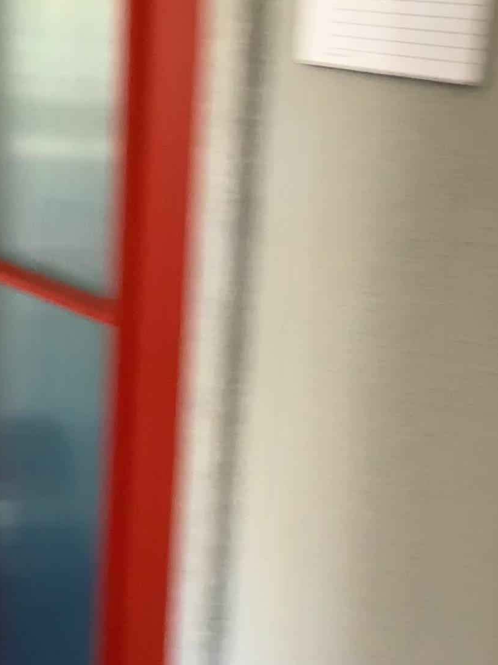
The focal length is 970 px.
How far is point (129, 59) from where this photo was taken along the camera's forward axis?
45.8 inches

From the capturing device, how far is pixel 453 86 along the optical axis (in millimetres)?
900

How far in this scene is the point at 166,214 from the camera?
1.27 meters

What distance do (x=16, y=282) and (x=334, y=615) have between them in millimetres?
788

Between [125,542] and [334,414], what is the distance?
55 cm

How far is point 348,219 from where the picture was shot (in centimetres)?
101

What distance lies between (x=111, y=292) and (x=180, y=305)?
0.13 m

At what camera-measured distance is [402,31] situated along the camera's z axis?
91cm

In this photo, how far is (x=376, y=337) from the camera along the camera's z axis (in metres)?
1.02

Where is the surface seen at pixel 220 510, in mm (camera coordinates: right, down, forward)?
(-33, 215, 1216)

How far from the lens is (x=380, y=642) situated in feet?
3.64

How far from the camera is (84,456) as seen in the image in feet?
5.32

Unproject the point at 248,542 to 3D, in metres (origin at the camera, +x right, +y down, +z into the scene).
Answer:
(0.00, 0.25, 1.21)

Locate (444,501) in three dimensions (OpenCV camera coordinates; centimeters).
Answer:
(20, 17, 101)

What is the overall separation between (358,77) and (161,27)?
0.33 meters

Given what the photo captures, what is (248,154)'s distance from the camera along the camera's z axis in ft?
3.51
